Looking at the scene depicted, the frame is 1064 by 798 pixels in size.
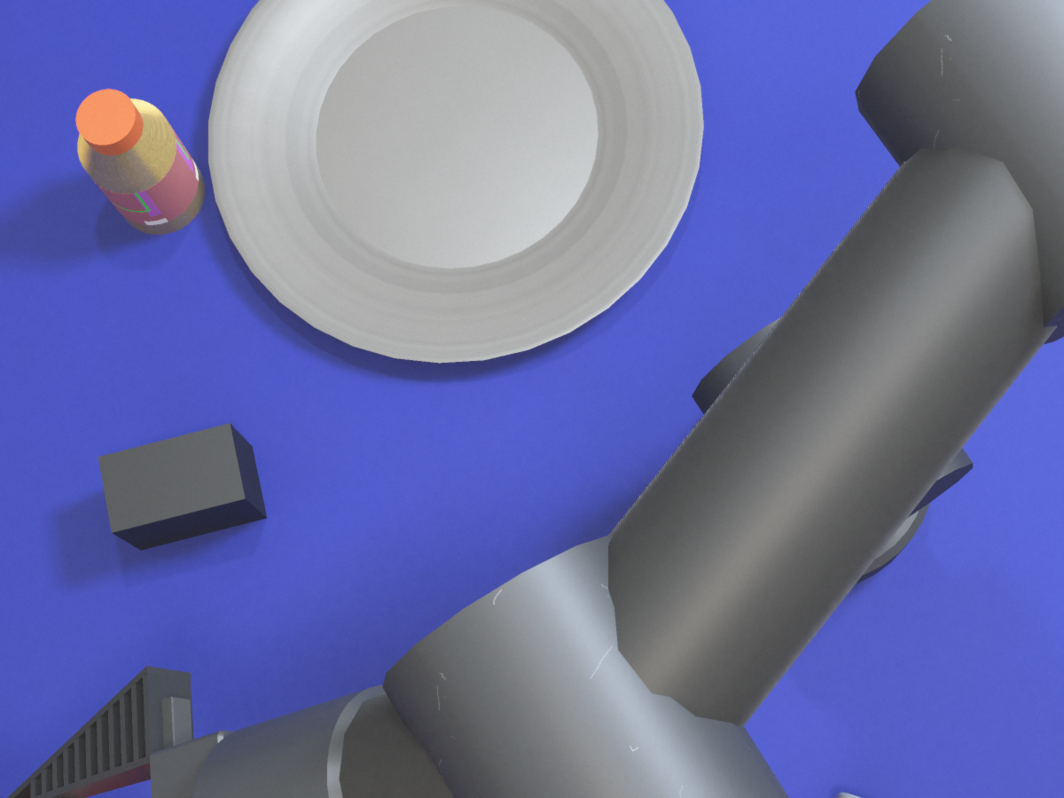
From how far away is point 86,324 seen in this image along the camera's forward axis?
915mm

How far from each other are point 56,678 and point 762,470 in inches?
19.82

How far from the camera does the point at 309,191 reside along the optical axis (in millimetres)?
920

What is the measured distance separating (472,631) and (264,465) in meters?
0.422

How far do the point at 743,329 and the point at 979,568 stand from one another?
0.171 m

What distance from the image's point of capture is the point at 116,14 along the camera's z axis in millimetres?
963

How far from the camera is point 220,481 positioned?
836 mm

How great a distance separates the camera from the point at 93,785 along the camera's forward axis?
63.6 cm

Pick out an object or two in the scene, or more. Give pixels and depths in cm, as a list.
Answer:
- block [182,487]: 83.6 cm

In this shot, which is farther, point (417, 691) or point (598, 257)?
point (598, 257)

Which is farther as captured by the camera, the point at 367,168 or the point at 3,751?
the point at 367,168

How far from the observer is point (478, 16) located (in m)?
0.943

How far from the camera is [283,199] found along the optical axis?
91.5 centimetres

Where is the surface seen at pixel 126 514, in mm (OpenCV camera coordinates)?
(-200, 57, 834)

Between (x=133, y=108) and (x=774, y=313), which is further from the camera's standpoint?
(x=774, y=313)

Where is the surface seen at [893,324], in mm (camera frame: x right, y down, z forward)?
(104, -21, 489)

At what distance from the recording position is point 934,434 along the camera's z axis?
0.494m

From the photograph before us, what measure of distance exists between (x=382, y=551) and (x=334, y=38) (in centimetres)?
28.9
